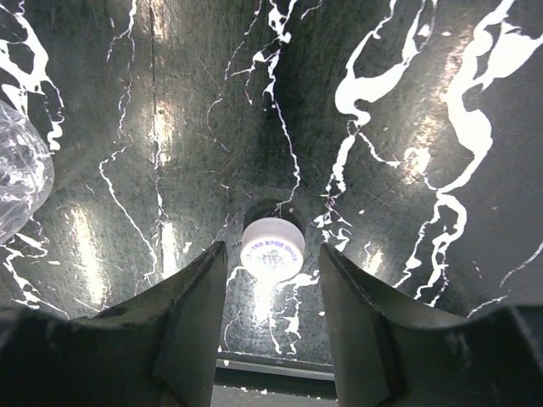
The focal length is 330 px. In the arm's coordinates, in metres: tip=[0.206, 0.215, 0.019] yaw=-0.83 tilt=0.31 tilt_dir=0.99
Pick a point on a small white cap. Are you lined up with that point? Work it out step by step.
Small white cap: pixel (272, 242)
Where the gripper would land: (271, 248)
Gap right in the picture ≈ 0.001 m
Gap up in the picture ≈ 0.004 m
Picture right, in the arm's axes = (cos(yaw), sin(yaw)) = (cos(-0.83), sin(-0.83)) = (0.675, -0.738)
Picture up, in the arm's axes = (-sin(yaw), cos(yaw)) = (0.738, 0.675)
Move = gap right × picture right + gap up × picture up = 0.001 × (0.675, -0.738) + 0.004 × (0.738, 0.675) = (0.004, 0.002) m
New position = tip + move = (0.206, 0.215) + (0.004, 0.002) = (0.210, 0.217) m
Distance to move = √(0.004² + 0.002²) = 0.004 m
Lined up (within 0.02 m)? 0.004 < 0.02, so yes
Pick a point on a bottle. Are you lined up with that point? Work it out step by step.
Bottle: pixel (27, 173)
Where the gripper would land: (271, 248)
Gap right in the picture ≈ -0.111 m
Gap up in the picture ≈ 0.031 m
Picture right, in the arm's axes = (cos(yaw), sin(yaw)) = (cos(-0.83), sin(-0.83)) = (0.675, -0.738)
Picture up, in the arm's axes = (-sin(yaw), cos(yaw)) = (0.738, 0.675)
Move = gap right × picture right + gap up × picture up = -0.111 × (0.675, -0.738) + 0.031 × (0.738, 0.675) = (-0.052, 0.103) m
New position = tip + move = (0.206, 0.215) + (-0.052, 0.103) = (0.154, 0.318) m
Distance to move = √((-0.052)² + 0.103²) = 0.115 m
Lined up (within 0.02 m)? 0.115 ≥ 0.02, so no
